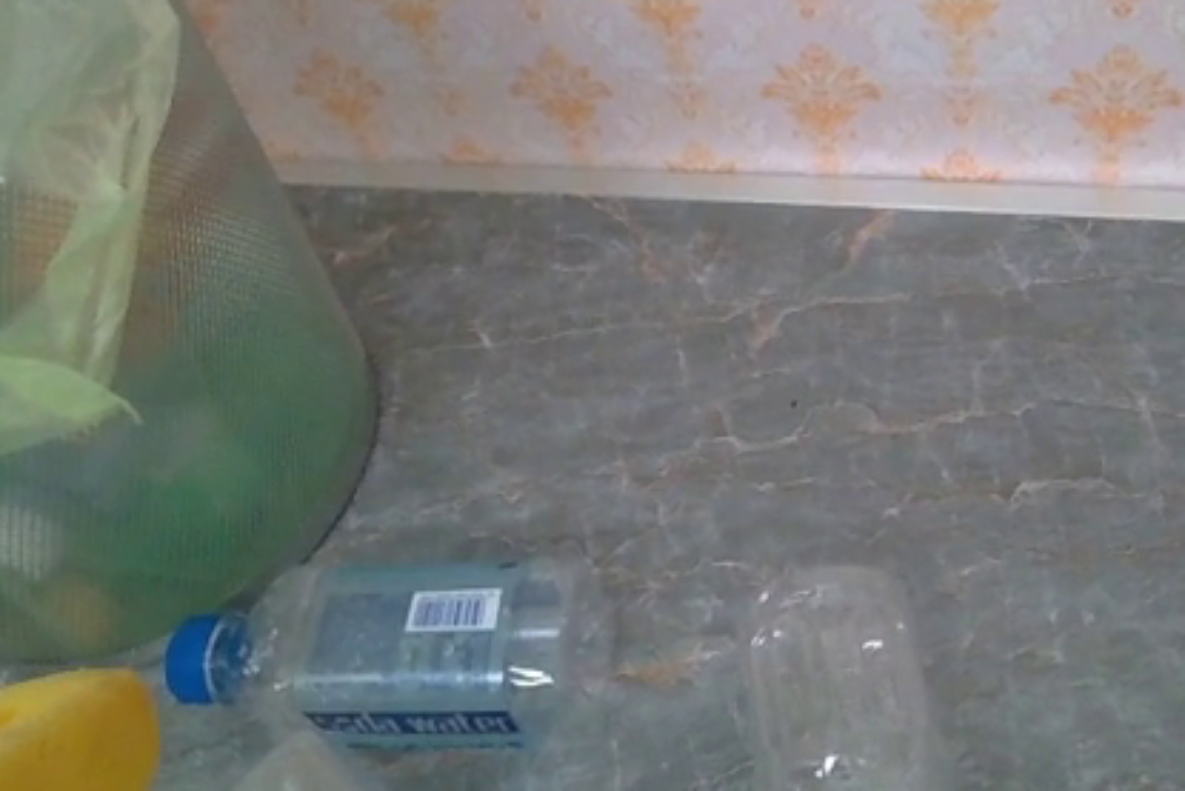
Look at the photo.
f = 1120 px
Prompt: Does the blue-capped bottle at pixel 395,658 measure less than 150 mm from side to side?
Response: yes

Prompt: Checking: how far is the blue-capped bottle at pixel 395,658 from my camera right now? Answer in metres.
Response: 0.375 m

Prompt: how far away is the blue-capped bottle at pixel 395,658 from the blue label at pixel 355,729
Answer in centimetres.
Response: 3.6 cm

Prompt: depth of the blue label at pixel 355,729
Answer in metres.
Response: 0.387 m

